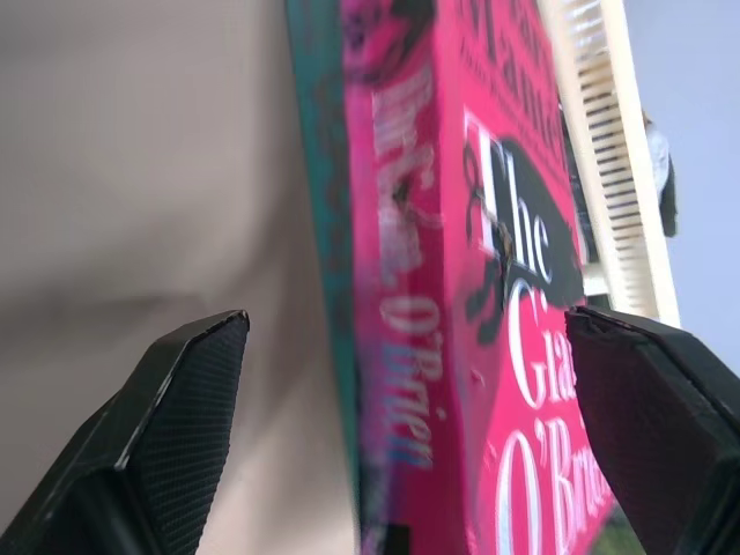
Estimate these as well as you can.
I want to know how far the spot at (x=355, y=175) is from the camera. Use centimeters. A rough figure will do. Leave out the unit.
11

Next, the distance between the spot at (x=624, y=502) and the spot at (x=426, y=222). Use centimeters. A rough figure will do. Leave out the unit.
6

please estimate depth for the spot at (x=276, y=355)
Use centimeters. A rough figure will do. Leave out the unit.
13

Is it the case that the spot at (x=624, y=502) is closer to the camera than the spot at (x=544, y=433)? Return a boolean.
true

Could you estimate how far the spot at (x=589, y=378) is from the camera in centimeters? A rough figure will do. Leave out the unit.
9

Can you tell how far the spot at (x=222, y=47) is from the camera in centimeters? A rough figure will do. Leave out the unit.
13

